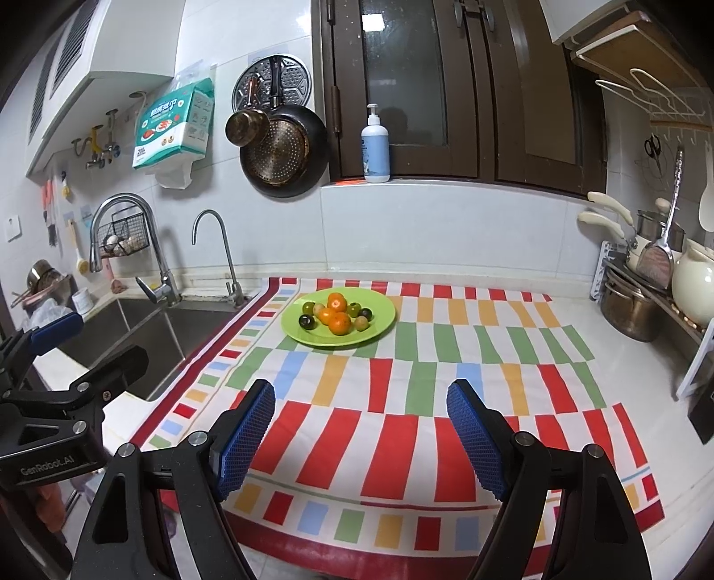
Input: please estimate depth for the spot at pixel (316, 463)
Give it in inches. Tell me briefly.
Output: 11 in, roughly.
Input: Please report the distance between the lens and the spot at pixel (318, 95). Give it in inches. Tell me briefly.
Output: 19 in, roughly.
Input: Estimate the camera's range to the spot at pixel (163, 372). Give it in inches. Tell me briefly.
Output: 16 in.
